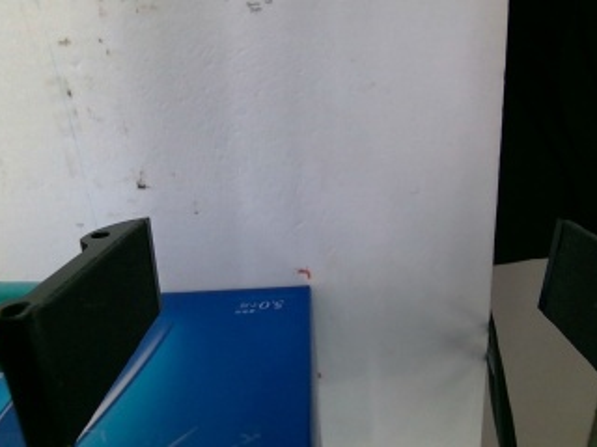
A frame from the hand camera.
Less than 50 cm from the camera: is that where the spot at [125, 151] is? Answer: Yes
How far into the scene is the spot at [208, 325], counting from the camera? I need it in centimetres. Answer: 27 cm
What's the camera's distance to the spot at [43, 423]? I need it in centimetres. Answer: 7 cm
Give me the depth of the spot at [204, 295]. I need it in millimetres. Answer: 314 mm
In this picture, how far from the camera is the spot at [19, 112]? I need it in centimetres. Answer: 28 cm
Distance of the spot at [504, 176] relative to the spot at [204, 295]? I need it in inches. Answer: 12 in
